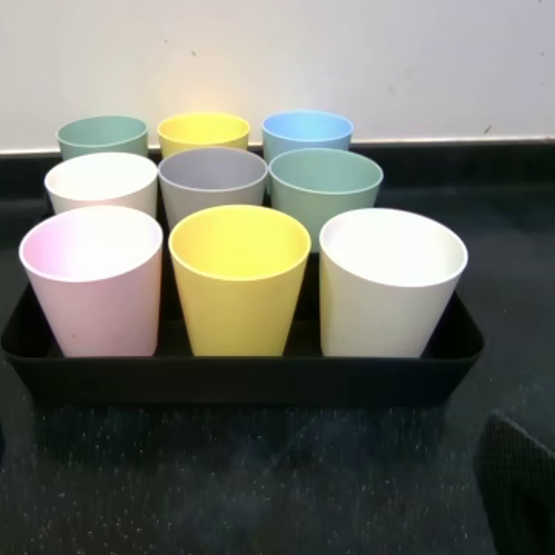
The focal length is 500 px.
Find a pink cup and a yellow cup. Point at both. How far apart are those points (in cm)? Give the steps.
Pink cup: at (91, 248), depth ≈ 29.3 cm
Yellow cup: at (239, 245), depth ≈ 30.3 cm
Offset across the image ≈ 8.7 cm
Depth offset = 30.3 - 29.3 = 1.0 cm
Straight-line distance = √(offset across the image² + depth offset²) = √(8.7² + 1.0²) = 8.8 cm
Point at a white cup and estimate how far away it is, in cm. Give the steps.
Pixel: (393, 255)
Edge pixels: (393, 210), (393, 356)
Apparent span = 356 - 210 = 146 px
Actual span ≈ 8.3 cm
Depth = focal length × actual span / apparent span = 500 × 8.3 / 146 = 28.4 cm
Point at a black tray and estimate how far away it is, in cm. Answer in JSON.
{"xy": [170, 378], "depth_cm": 27.5}
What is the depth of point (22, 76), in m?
0.440
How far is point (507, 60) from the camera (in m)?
0.456
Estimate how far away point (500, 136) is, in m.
0.495
